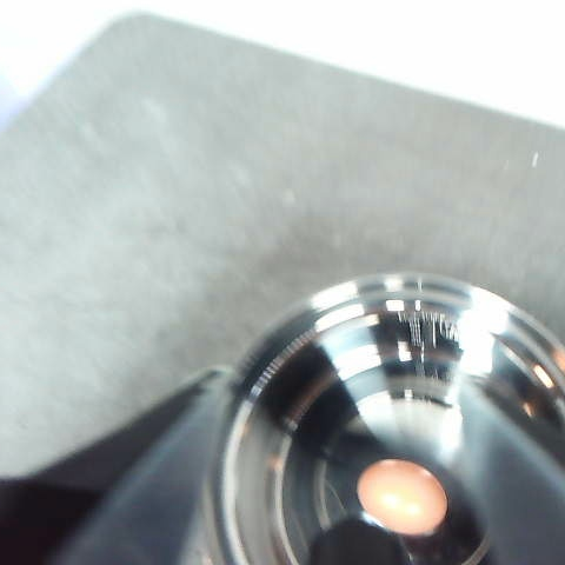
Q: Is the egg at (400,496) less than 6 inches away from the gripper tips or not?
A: No.
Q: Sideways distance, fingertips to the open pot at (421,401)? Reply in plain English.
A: The lateral offset of the open pot at (421,401) from the gripper fingertips is 2.3 inches to the right.
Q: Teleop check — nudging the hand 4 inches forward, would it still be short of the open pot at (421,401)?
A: Yes.
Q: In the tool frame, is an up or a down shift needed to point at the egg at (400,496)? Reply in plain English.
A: In the gripper frame, pointing straight at the egg at (400,496) requires the gripper to move down.
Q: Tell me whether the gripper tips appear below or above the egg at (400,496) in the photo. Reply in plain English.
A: In the photo, the gripper tips are above the egg at (400,496).
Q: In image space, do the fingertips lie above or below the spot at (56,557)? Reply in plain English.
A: The fingertips appear above the spot at (56,557) in the 2D image.
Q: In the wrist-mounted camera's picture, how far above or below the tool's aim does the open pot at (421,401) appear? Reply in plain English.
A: In the gripper frame, the open pot at (421,401)'s up/down displacement from the approach line is 6.7 inches down.
